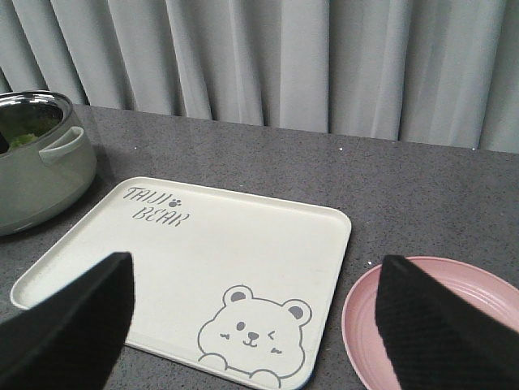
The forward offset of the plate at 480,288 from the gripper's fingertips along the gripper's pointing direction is 25.9 centimeters.
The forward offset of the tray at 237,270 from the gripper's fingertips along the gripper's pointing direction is 32.9 centimeters.
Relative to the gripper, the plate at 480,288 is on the right.
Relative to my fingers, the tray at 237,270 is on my left.
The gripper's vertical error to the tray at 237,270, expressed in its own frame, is 21.0 centimeters down.
